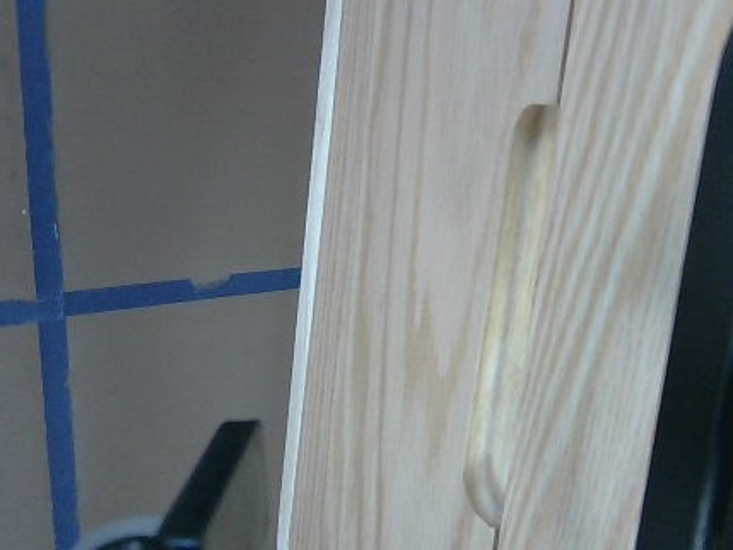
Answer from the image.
(1) How much further along its pointing direction must the tool tip go to reach the level of the oblong notch? I need it in cm.
Solution: 7.6cm
(2) How far should the hand move laterally to line up with the oblong notch? I need it in cm.
Solution: Right by 0.4cm
